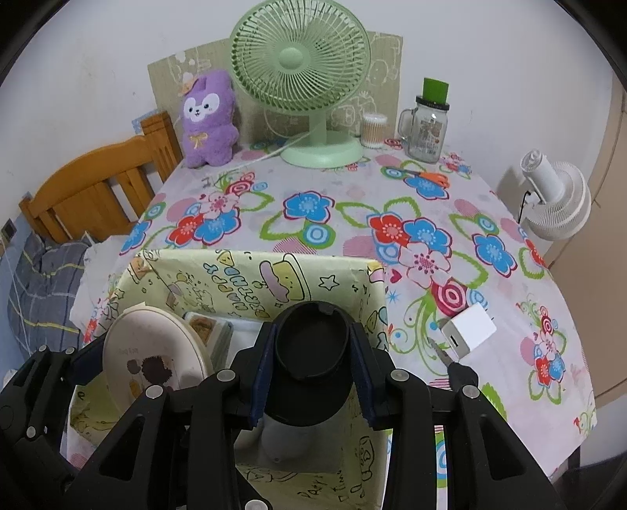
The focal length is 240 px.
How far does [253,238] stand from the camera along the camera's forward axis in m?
0.308

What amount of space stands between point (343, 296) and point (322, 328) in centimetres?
5.4

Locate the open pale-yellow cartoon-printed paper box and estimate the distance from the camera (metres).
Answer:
(274, 279), 0.165 metres

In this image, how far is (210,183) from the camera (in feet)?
1.358

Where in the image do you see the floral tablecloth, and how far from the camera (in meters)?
(353,212), 0.333 meters

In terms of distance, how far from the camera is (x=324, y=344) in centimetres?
11.5

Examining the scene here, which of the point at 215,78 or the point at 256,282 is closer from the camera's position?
the point at 256,282

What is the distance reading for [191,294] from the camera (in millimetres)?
195

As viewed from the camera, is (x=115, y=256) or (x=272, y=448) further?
(x=115, y=256)

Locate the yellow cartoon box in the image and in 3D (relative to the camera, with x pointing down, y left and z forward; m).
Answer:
(251, 275), at (0.004, 0.042, 0.167)

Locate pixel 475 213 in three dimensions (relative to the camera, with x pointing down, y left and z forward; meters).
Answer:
(-0.094, -0.277, 0.333)

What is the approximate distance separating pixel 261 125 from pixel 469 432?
62.2 cm

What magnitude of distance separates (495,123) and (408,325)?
68.6 cm

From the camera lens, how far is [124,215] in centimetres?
63.5

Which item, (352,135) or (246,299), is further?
(352,135)

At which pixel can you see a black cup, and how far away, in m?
(312, 341), 0.116 m

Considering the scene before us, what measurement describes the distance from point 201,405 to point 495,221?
45.3 cm

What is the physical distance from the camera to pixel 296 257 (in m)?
0.155

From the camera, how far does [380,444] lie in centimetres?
8.3

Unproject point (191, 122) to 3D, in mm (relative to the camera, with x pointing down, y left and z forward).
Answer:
(-303, 249, 389)

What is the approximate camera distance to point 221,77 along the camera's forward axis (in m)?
0.367
